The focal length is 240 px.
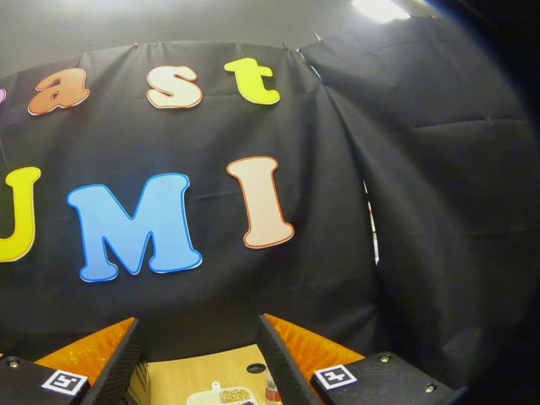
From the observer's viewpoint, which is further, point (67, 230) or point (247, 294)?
point (247, 294)

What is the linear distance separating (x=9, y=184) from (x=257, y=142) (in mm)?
795

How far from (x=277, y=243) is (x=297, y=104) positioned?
0.56 meters

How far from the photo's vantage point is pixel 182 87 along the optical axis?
2.167ft

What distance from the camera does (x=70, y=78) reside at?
19.05 inches

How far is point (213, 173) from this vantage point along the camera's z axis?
2.148ft

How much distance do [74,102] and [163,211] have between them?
19.98 inches

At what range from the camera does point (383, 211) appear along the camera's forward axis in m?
0.73

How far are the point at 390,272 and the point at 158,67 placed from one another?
110.3cm

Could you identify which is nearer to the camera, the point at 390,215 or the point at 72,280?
the point at 72,280

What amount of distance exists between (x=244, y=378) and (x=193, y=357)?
196 millimetres

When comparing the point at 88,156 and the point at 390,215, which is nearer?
the point at 88,156

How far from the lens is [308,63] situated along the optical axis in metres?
0.88

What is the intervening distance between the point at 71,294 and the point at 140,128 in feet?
1.92

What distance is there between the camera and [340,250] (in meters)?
0.76

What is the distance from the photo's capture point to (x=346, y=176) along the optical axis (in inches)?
31.44

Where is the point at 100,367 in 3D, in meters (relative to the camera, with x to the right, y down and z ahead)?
(-0.063, 0.079, 0.056)

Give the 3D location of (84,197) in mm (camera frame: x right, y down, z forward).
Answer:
(-482, -25, 487)

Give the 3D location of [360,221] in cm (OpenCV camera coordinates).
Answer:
(32.8, 6.6, 79.9)

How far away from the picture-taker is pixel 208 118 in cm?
67.8

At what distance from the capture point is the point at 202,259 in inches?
23.78
